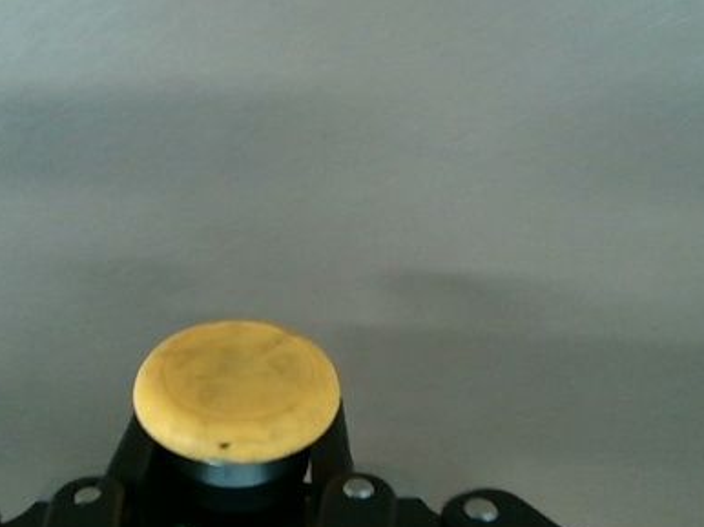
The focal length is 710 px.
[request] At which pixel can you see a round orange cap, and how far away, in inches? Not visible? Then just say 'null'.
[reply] (238, 389), 5.5 in
